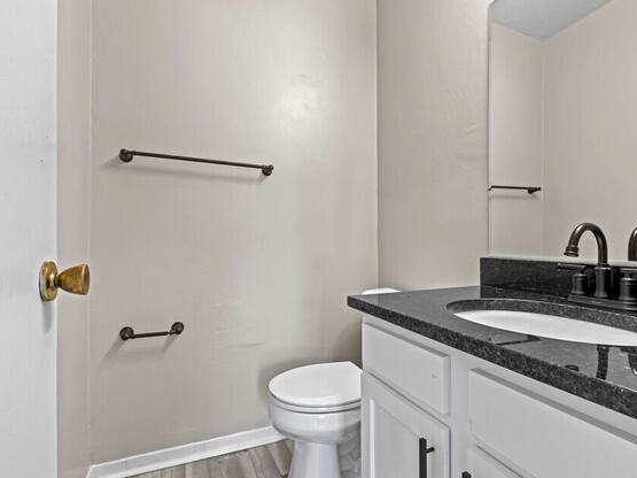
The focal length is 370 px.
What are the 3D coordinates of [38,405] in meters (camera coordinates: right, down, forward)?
(-0.38, 0.23, 0.50)

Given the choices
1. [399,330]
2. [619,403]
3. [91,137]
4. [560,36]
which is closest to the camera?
[619,403]

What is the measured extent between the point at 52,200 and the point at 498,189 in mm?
1308

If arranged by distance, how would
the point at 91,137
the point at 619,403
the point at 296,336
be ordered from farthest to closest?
the point at 296,336 → the point at 91,137 → the point at 619,403

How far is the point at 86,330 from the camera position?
1436 millimetres

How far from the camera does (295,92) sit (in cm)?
186

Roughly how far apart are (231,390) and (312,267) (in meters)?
0.70

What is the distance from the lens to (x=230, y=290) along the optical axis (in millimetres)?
1714

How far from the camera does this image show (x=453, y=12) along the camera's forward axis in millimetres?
1497

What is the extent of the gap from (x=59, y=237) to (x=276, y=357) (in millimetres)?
1102

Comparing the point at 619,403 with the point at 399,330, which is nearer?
the point at 619,403

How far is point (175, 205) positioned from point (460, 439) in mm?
1388

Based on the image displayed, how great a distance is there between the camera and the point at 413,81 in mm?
1724

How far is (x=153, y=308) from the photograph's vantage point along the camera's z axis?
5.15 feet

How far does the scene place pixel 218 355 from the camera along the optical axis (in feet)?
5.54

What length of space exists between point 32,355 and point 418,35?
6.02 feet

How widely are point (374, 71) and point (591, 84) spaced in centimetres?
122

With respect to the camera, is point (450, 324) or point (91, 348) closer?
point (450, 324)

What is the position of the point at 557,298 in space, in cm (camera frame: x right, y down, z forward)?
(68, 17, 104)

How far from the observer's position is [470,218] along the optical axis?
1438mm

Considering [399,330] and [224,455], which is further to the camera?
[224,455]

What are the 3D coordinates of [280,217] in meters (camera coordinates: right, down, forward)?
(-0.19, -0.11, 1.83)

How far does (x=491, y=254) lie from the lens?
134 centimetres
